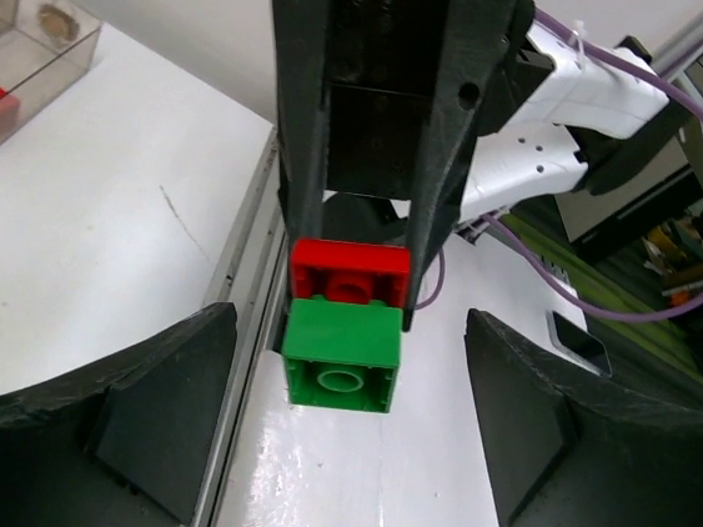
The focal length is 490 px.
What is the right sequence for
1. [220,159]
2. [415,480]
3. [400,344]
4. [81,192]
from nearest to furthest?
[400,344]
[81,192]
[415,480]
[220,159]

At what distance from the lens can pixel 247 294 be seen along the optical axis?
0.529m

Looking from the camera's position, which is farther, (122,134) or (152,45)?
(152,45)

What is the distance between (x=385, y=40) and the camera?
0.584 ft

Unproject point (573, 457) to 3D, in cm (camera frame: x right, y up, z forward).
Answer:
(3.3, -2.9, 7.0)

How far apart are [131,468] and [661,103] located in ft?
1.536

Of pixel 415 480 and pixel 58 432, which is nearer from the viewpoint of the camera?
pixel 58 432

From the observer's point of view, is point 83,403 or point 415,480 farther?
point 415,480

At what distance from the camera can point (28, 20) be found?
20.49 inches

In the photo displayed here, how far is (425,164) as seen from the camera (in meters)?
0.163

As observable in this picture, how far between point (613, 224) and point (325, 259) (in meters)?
3.599

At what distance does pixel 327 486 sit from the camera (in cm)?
43.7

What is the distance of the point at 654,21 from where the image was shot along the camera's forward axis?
0.618m

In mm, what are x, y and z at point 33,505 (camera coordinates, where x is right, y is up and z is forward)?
(-41, -31, 64)

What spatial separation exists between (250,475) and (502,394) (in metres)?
0.348

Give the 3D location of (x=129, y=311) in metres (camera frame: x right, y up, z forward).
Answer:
(-0.191, -0.041, 0.427)

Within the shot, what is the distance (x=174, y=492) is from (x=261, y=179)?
55.5 cm

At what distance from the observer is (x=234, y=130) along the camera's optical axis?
64.3 centimetres

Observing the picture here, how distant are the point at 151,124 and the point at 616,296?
3.557 metres

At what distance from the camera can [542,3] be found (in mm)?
615

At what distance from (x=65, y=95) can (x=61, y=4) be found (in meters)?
0.093

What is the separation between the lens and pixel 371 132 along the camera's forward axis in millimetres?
203

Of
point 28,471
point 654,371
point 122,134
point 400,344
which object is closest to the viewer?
point 28,471
